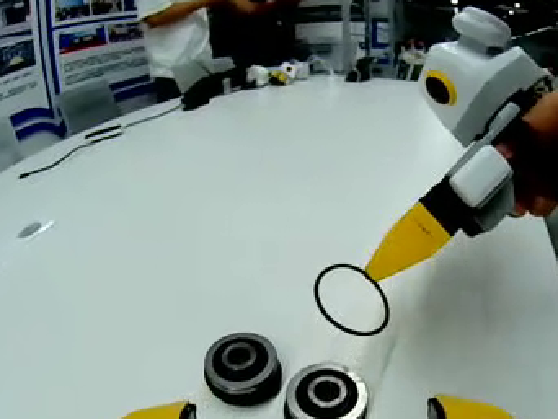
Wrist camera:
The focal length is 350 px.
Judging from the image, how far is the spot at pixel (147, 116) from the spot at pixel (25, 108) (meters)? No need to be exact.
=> 1.37 meters
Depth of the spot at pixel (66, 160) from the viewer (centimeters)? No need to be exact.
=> 69 centimeters
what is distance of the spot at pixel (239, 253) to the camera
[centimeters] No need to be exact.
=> 31 centimeters
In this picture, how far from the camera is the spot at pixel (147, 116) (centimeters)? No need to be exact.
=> 101 centimeters
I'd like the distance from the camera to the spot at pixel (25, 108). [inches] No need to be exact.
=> 65 inches
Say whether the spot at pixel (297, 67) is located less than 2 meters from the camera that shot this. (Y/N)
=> Y
